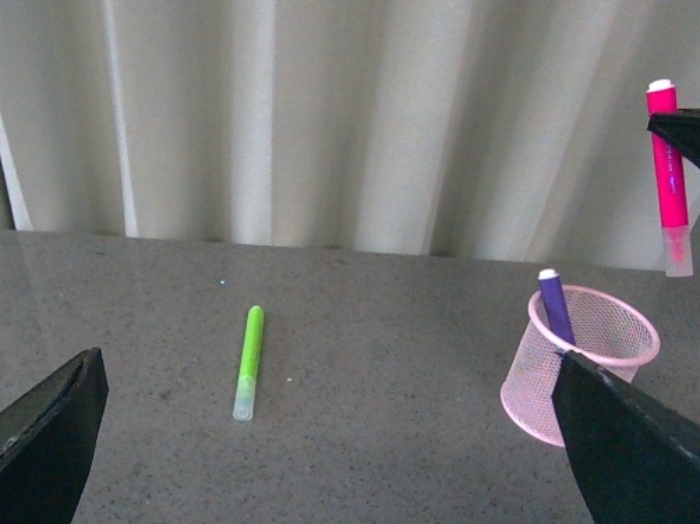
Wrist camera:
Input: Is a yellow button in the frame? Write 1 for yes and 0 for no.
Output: 0
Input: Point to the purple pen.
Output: [555, 308]
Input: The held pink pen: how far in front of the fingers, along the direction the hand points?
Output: 204mm
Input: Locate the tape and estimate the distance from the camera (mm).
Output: tape not found
